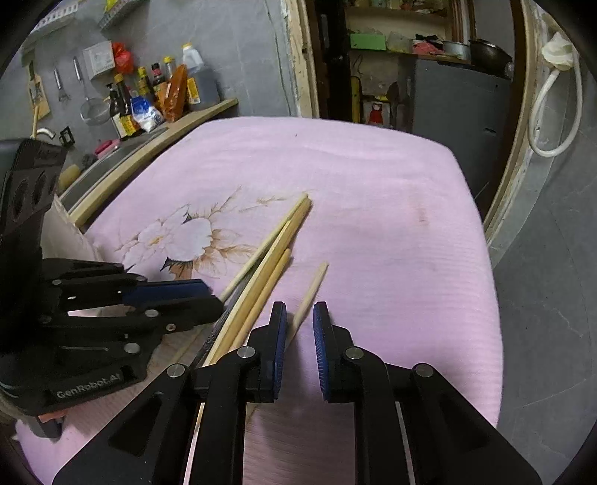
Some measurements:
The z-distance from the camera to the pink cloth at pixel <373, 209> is 179 mm.
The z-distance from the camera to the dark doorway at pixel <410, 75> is 679 mm.
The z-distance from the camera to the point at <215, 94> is 580 mm.
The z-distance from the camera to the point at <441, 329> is 104 mm.
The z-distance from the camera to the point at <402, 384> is 65 mm.
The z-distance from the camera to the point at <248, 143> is 288 mm.
